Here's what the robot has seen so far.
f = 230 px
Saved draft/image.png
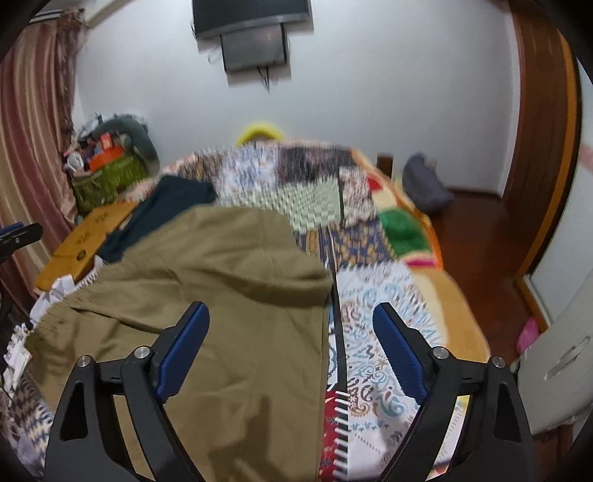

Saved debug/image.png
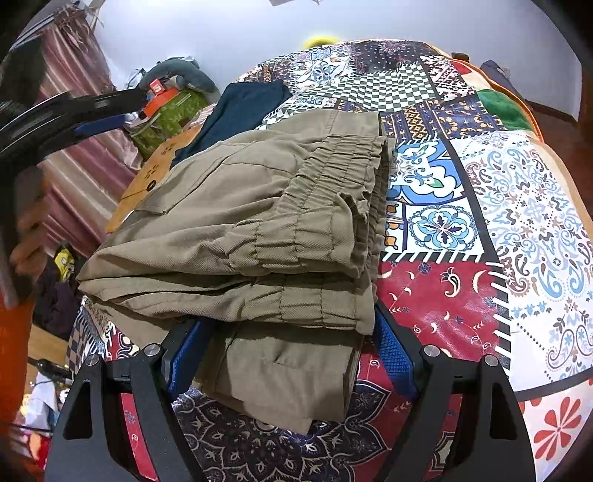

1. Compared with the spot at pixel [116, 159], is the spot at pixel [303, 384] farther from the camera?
no
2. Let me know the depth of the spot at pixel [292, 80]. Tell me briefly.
56.2 centimetres from the camera.
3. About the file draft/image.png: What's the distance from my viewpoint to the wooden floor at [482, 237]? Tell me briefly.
Depth: 114.8 centimetres.
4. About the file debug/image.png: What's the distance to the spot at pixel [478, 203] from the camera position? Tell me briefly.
14.5 centimetres from the camera.
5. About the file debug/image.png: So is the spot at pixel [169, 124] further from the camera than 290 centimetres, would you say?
no
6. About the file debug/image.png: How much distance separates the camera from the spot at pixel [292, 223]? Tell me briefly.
Roughly 10.3 centimetres.
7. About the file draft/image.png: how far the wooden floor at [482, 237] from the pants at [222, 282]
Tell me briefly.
About 164.6 centimetres apart.
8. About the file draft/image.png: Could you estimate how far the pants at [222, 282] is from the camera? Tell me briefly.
About 26.8 centimetres from the camera.
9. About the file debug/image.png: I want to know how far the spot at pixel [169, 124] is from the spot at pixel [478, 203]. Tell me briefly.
Best guess: 173.7 centimetres.
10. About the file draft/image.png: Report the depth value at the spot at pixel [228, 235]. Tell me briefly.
Maybe 34.4 centimetres.
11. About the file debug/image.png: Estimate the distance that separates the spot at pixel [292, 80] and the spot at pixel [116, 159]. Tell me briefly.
Approximately 160.3 centimetres.
